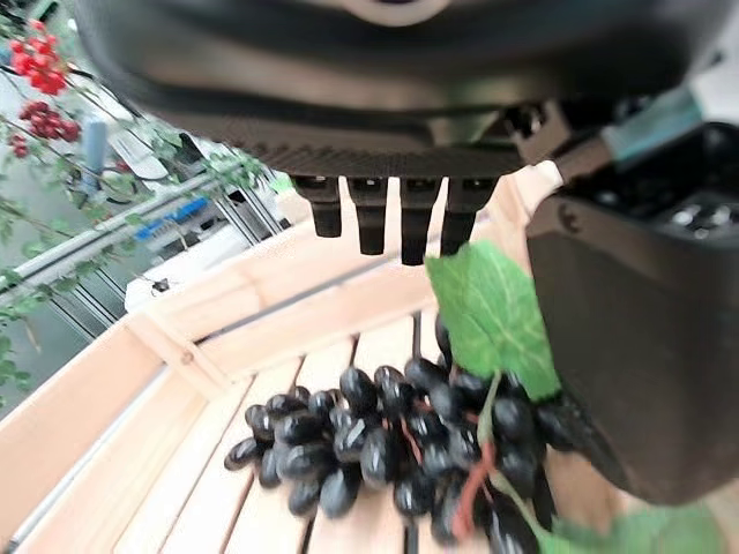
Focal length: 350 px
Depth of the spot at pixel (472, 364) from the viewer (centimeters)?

Approx. 17.3 centimeters

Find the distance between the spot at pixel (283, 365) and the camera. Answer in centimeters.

Approx. 38.1 centimeters

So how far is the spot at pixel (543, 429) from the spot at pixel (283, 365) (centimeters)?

Approx. 28.4 centimeters

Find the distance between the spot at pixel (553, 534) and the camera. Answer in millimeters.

Approx. 152 millimeters

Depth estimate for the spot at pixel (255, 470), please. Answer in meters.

Approx. 0.279 meters

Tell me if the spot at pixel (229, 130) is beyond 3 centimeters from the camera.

Yes

